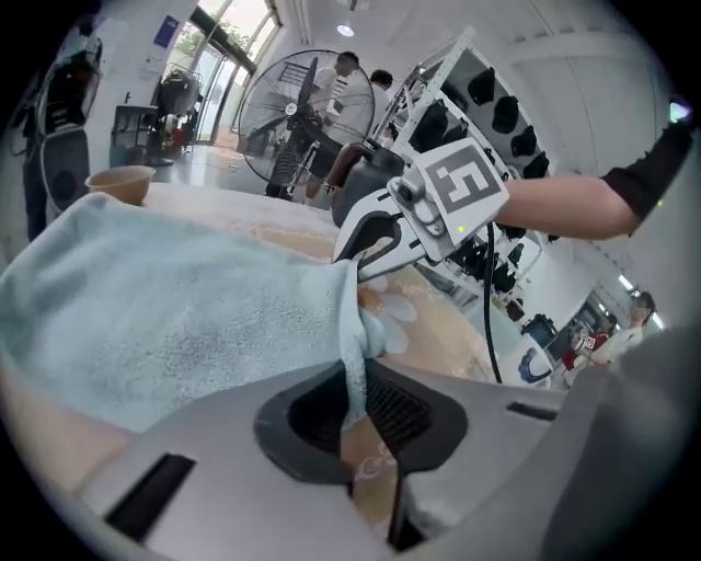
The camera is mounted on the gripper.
Estimate how far from the lens the cloth at x=354, y=377 is. (Use "None" if it's out of view.)
Answer:
95 millimeters
Give the depth of the point at x=299, y=209 relative to the camera.
Answer:
386 millimeters
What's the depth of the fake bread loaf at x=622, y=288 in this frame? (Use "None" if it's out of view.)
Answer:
None
